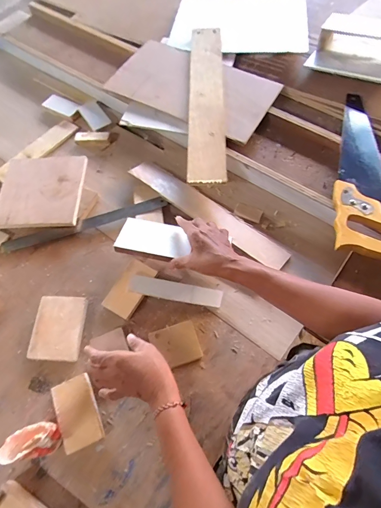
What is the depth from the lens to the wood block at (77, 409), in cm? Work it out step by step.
Edges: (69, 379), (86, 446)
Actual size parallel to the image plane ≈ 10.4 cm
Apparent size = √((86 - 69)² + (446 - 379)²) = 69 px
Focal length ≈ 320 px
Distance from the camera = focal length × actual size / apparent size = 320 × 10.4 / 69 = 48.2 cm
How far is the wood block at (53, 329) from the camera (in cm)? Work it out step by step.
Edges: (58, 296), (58, 361)
Actual size parallel to the image plane ≈ 11.0 cm
Apparent size = 361 - 296 = 65 px
Distance from the camera = focal length × actual size / apparent size = 320 × 11.0 / 65 = 54.2 cm
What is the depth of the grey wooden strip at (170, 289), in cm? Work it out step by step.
Edges: (130, 283), (221, 300)
Actual size parallel to the image plane ≈ 15.9 cm
Apparent size = √((221 - 130)² + (300 - 283)²) = 93 px
Distance from the camera = focal length × actual size / apparent size = 320 × 15.9 / 93 = 54.7 cm
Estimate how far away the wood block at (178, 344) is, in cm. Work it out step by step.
Edges: (148, 340), (194, 325)
Actual size parallel to the image plane ≈ 7.7 cm
Apparent size = √((194 - 148)² + (340 - 325)²) = 48 px
Distance from the camera = focal length × actual size / apparent size = 320 × 7.7 / 48 = 51.3 cm
